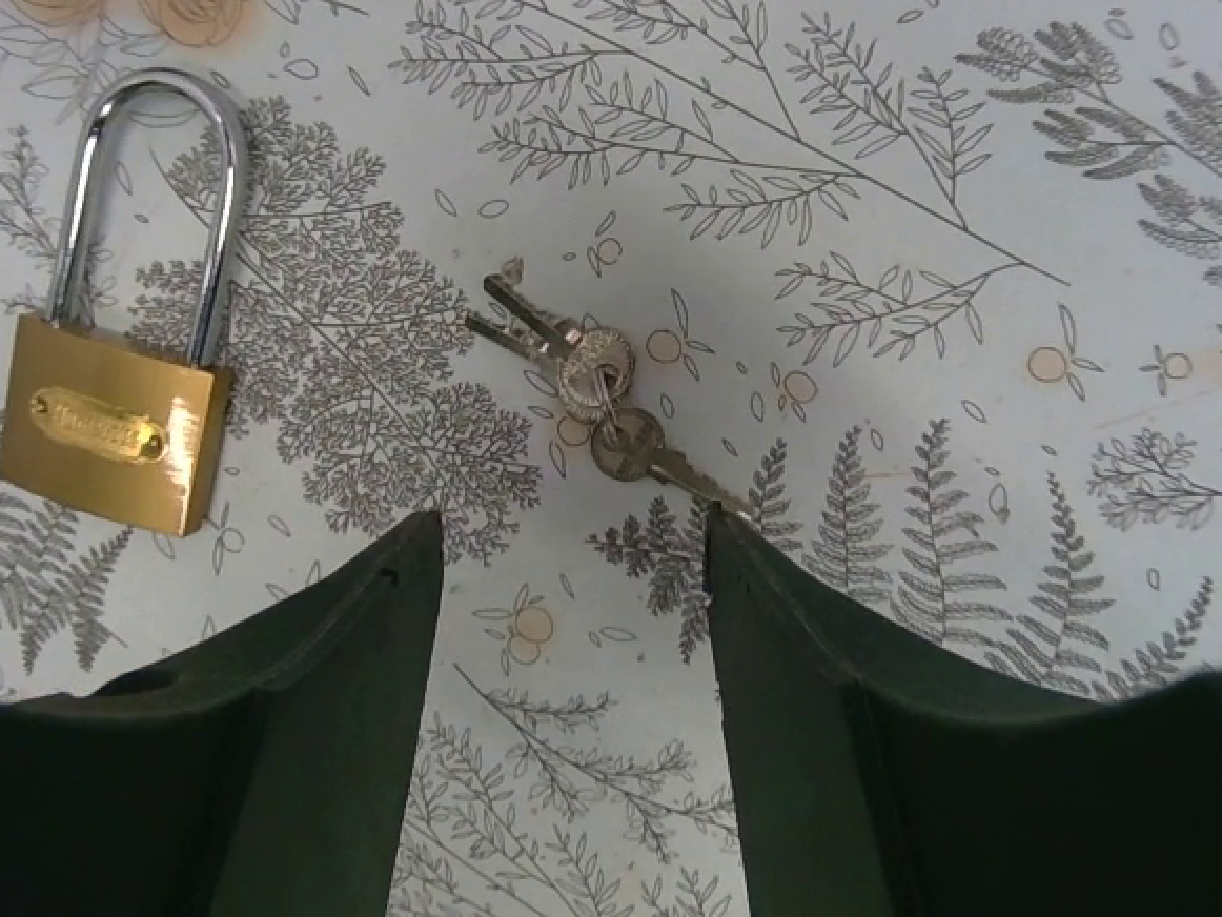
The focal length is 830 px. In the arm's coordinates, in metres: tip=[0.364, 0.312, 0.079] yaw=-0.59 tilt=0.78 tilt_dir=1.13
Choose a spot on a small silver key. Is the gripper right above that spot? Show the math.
Small silver key: pixel (642, 453)
Going straight down, the gripper lands at: (609, 474)
Offset right in the image ≈ 0.008 m
Offset up in the image ≈ 0.006 m
Image right, in the arm's axes = (cos(yaw), sin(yaw)) = (cos(-0.59), sin(-0.59)) = (0.831, -0.556)
Image up, in the arm's axes = (-sin(yaw), cos(yaw)) = (0.556, 0.831)
Move = offset right * image right + offset up * image up = 0.008 * (0.831, -0.556) + 0.006 * (0.556, 0.831) = (0.010, 0.001) m
Target = tip + move = (0.364, 0.312) + (0.010, 0.001) = (0.374, 0.313) m
Length of the move = sqrt(0.010^2 + 0.001^2) = 0.010 m
Lined up (within 0.02 m)? 0.010 < 0.02, so yes
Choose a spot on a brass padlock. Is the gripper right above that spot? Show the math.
Brass padlock: pixel (112, 423)
Going straight down, the gripper lands at: (609, 474)
Offset right in the image ≈ -0.125 m
Offset up in the image ≈ 0.013 m
Image right, in the arm's axes = (cos(yaw), sin(yaw)) = (cos(-0.59), sin(-0.59)) = (0.831, -0.556)
Image up, in the arm's axes = (-sin(yaw), cos(yaw)) = (0.556, 0.831)
Move = offset right * image right + offset up * image up = -0.125 * (0.831, -0.556) + 0.013 * (0.556, 0.831) = (-0.097, 0.080) m
Target = tip + move = (0.364, 0.312) + (-0.097, 0.080) = (0.267, 0.392) m
Length of the move = sqrt((-0.097)^2 + 0.080^2) = 0.126 m
Lined up (within 0.02 m)? 0.126 >= 0.02, so no
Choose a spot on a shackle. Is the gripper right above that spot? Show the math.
Shackle: pixel (89, 165)
Going straight down, the gripper lands at: (609, 474)
Offset right in the image ≈ -0.136 m
Offset up in the image ≈ 0.079 m
Image right, in the arm's axes = (cos(yaw), sin(yaw)) = (cos(-0.59), sin(-0.59)) = (0.831, -0.556)
Image up, in the arm's axes = (-sin(yaw), cos(yaw)) = (0.556, 0.831)
Move = offset right * image right + offset up * image up = -0.136 * (0.831, -0.556) + 0.079 * (0.556, 0.831) = (-0.069, 0.141) m
Target = tip + move = (0.364, 0.312) + (-0.069, 0.141) = (0.295, 0.453) m
Length of the move = sqrt((-0.069)^2 + 0.141^2) = 0.157 m
Lined up (within 0.02 m)? 0.157 >= 0.02, so no
